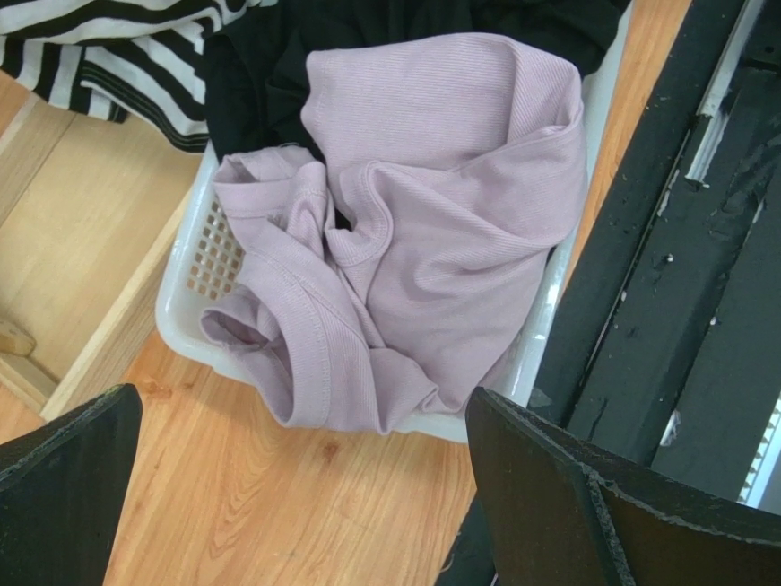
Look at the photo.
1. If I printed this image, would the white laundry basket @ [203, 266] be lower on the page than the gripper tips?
no
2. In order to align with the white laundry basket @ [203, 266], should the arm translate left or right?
left
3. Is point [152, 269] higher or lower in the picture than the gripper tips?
higher
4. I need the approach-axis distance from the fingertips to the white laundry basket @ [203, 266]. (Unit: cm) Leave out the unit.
24
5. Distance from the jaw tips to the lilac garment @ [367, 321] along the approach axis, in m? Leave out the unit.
0.16
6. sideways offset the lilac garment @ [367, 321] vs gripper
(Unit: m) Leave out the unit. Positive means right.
0.04
